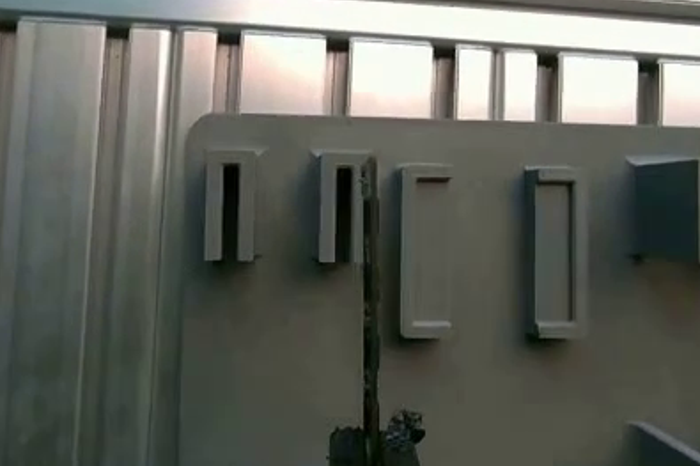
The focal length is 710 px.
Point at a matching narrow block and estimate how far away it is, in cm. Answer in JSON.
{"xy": [557, 259], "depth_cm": 24.1}
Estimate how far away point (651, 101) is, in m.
0.267
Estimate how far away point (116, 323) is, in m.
0.242
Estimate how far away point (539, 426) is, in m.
0.247
